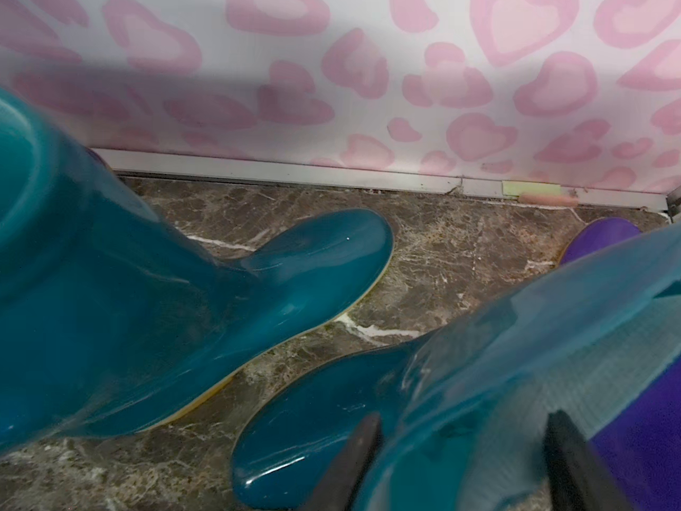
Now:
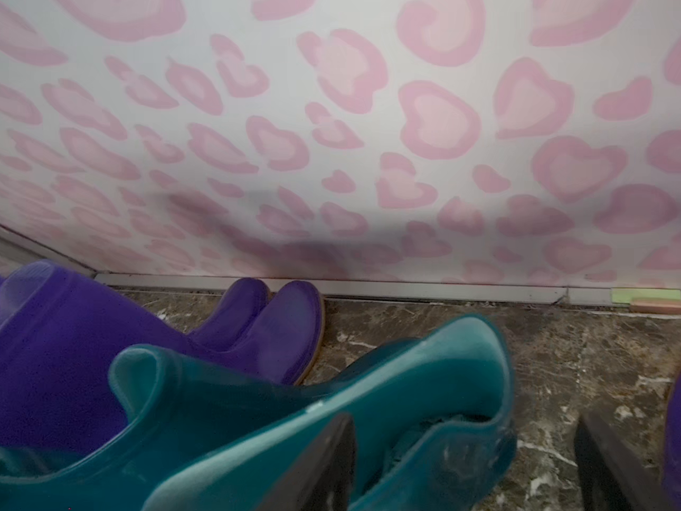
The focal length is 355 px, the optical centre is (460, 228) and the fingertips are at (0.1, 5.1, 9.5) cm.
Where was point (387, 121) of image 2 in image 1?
out of view
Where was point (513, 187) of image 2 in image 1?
[439, 28]
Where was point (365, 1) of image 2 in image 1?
out of view
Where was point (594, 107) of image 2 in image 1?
out of view
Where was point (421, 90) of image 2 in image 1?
out of view
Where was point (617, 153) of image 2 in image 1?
[570, 4]
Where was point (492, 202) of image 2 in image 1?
[406, 47]
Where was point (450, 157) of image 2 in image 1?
out of view
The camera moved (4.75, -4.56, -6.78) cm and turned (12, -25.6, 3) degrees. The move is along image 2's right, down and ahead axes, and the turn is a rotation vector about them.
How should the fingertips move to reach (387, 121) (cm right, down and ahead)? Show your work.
Same point in image 1: out of view, so can't triangulate
Depth: about 29.0 cm
Right of the camera: about -6.0 cm
Down from the camera: about -8.2 cm
Offset = (right, down, depth) - fingertips = (-6.0, -8.2, 29.0) - (0.1, 5.1, 9.5) = (-6.1, -13.3, 19.5) cm
Is that point where the fingertips would close? no
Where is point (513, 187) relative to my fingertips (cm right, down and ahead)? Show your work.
Same point in image 1: (439, 28)
Lens distortion: small, but non-square pixels can throw off triangulation
Depth: about 32.8 cm
Right of the camera: about 4.9 cm
Down from the camera: about -3.6 cm
Offset = (right, down, depth) - fingertips = (4.9, -3.6, 32.8) - (0.1, 5.1, 9.5) = (4.8, -8.7, 23.3) cm
Is that point where the fingertips would close? no
